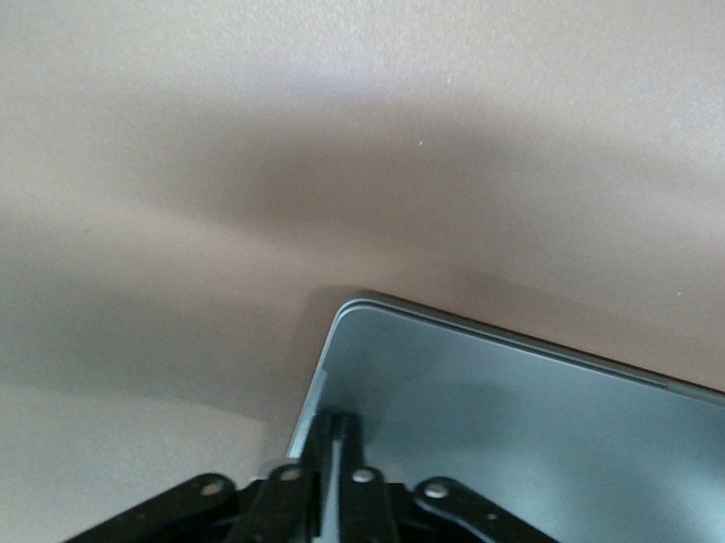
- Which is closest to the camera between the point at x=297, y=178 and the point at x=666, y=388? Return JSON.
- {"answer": "point at x=297, y=178"}
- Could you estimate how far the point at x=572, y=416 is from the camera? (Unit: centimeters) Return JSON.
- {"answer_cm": 17.1}
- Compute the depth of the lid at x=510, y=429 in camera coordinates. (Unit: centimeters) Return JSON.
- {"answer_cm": 17.2}
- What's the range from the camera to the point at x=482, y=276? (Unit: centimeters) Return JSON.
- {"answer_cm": 14.9}
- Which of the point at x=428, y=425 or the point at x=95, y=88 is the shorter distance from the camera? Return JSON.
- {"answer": "point at x=95, y=88"}
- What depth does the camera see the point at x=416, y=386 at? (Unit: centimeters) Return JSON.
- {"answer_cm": 16.3}
